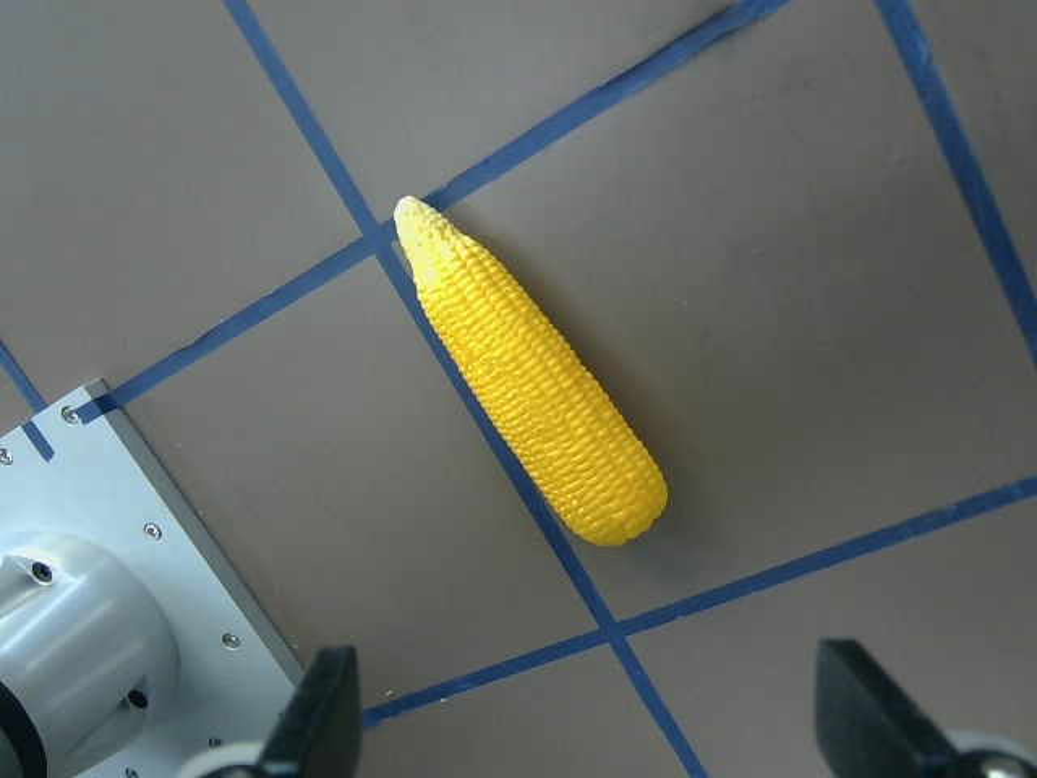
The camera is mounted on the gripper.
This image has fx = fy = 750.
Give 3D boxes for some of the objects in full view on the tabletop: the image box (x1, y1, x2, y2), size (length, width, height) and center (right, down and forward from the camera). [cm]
1. yellow corn cob: [394, 196, 668, 545], [17.5, 4.5, 4.5], [0.4, -1.2, 34.1] cm

